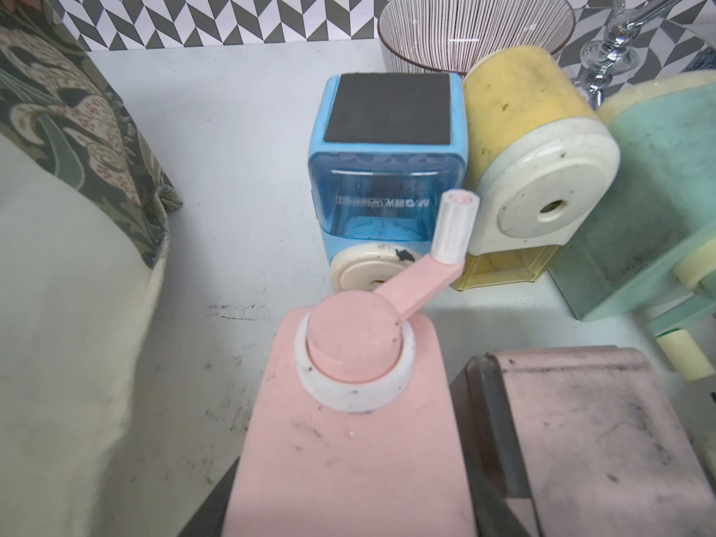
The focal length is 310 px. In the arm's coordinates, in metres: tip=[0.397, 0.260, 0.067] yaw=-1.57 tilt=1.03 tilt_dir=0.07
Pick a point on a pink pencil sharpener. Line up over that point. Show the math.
Pink pencil sharpener: pixel (347, 437)
Where the gripper would land: (333, 465)
Error right in the image: about 0.005 m
Error up in the image: about 0.003 m
Image right, in the arm's axes = (cos(yaw), sin(yaw)) = (cos(-1.57), sin(-1.57)) = (0.001, -1.000)
Image up, in the arm's axes = (-sin(yaw), cos(yaw)) = (1.000, 0.001)
Move = error right * image right + error up * image up = 0.005 * (0.001, -1.000) + 0.003 * (1.000, 0.001) = (0.003, -0.005) m
Goal = tip + move = (0.397, 0.260) + (0.003, -0.005) = (0.400, 0.255) m
Distance to move = sqrt(0.003^2 + (-0.005)^2) = 0.006 m
Lined up already (within 0.02 m)? 0.006 < 0.02, so yes
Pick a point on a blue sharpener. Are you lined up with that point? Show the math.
Blue sharpener: pixel (385, 160)
Where the gripper would land: (333, 465)
Error right in the image: about 0.022 m
Error up in the image: about 0.088 m
Image right, in the arm's axes = (cos(yaw), sin(yaw)) = (cos(-1.57), sin(-1.57)) = (0.001, -1.000)
Image up, in the arm's axes = (-sin(yaw), cos(yaw)) = (1.000, 0.001)
Move = error right * image right + error up * image up = 0.022 * (0.001, -1.000) + 0.088 * (1.000, 0.001) = (0.088, -0.022) m
Goal = tip + move = (0.397, 0.260) + (0.088, -0.022) = (0.485, 0.238) m
Distance to move = sqrt(0.088^2 + (-0.022)^2) = 0.091 m
Lined up (within 0.02 m)? 0.091 >= 0.02, so no
